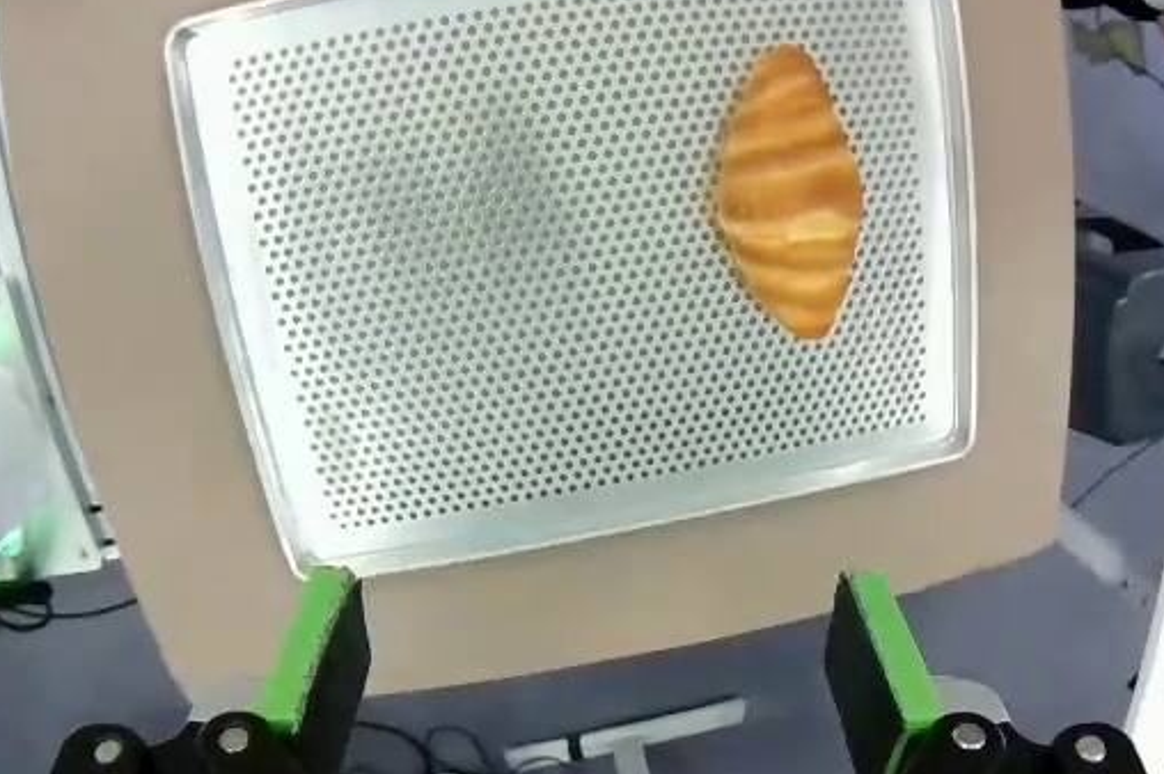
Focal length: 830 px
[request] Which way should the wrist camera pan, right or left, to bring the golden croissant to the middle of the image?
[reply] Right
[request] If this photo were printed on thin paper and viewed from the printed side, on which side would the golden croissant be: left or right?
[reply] Right
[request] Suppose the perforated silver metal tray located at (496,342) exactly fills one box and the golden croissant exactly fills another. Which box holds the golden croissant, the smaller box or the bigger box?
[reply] The smaller box
